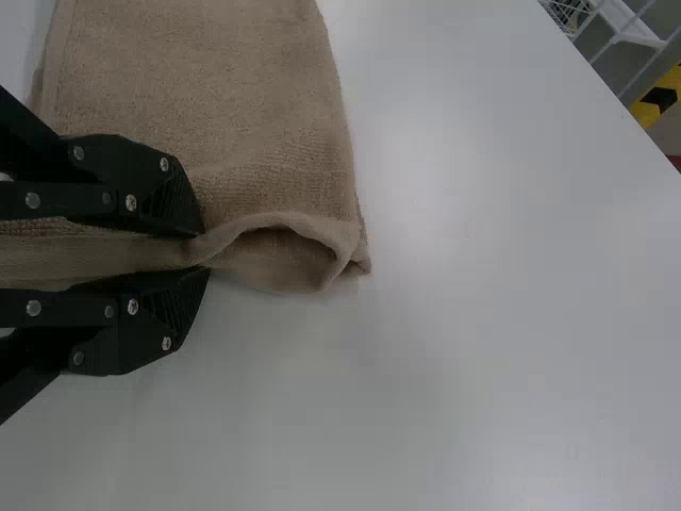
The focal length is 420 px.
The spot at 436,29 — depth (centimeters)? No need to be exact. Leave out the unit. 42
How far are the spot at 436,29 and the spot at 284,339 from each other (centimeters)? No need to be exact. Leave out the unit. 37
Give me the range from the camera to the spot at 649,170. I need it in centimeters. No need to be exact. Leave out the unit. 40
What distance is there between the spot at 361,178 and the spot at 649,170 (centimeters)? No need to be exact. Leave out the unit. 31
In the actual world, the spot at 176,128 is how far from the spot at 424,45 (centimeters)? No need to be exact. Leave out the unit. 27
